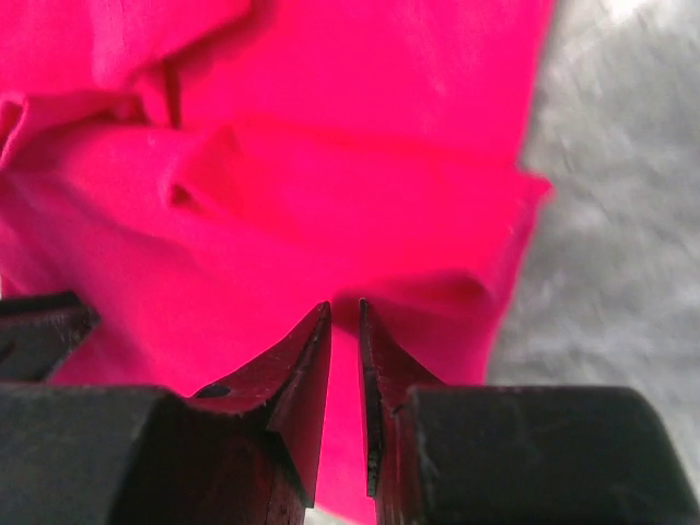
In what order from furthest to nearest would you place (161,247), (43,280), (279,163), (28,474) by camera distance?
(43,280) → (161,247) → (279,163) → (28,474)

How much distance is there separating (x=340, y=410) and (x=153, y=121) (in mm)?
126

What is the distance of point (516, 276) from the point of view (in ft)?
0.452

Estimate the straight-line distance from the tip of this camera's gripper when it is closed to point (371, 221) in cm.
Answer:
3.7

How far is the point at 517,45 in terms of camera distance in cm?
10.8

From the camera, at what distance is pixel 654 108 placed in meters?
0.108

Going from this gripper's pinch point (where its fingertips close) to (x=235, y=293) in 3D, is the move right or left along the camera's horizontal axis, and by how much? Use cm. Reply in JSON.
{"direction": "left", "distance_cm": 4.2}

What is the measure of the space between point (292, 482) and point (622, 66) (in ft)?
0.402

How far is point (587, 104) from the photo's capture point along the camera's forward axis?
113 millimetres

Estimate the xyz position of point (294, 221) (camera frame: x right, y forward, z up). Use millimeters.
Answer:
(-20, 135, 12)

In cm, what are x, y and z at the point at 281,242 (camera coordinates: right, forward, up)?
(-2.4, 13.5, 0.6)

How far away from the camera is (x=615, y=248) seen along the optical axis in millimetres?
126

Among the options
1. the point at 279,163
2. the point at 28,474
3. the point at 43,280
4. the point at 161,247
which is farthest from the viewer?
the point at 43,280

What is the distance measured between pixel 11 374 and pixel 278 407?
180 mm

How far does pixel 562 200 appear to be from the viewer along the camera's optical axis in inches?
4.92

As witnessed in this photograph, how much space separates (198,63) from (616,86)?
0.124 m

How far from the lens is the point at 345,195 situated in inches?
5.13

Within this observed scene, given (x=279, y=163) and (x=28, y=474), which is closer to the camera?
(x=28, y=474)

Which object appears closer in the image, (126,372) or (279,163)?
(279,163)

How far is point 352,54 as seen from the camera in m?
0.121

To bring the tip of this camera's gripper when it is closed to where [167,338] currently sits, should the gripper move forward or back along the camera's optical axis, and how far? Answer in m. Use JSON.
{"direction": "forward", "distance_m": 0.038}

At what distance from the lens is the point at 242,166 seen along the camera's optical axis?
135 mm

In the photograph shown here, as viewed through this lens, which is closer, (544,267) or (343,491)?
(544,267)

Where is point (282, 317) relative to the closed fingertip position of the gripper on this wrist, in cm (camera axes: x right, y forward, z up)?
(-2.3, 1.1, -0.3)

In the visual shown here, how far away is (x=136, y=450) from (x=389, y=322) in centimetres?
11.8

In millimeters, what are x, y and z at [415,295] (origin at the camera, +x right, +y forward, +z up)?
(18, 137, -11)

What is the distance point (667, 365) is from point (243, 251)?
5.59 inches
